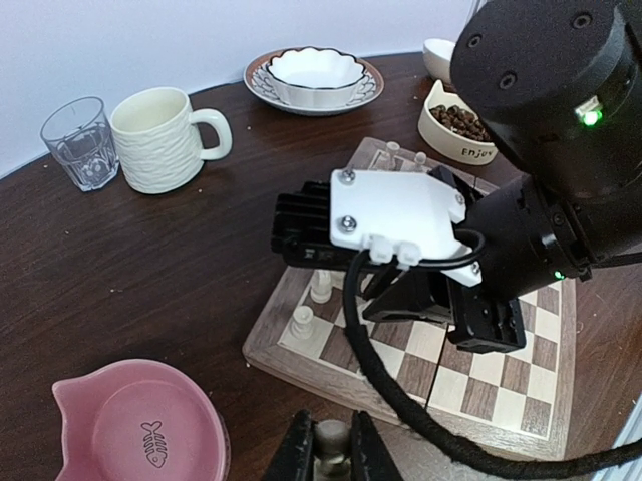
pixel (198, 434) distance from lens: 0.21 meters
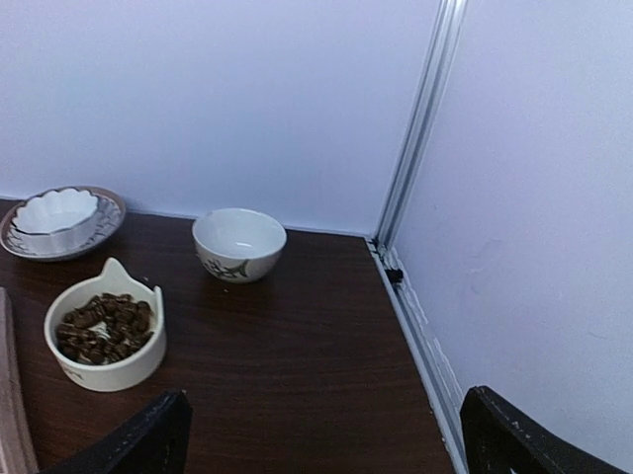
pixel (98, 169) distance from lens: 0.48 meters
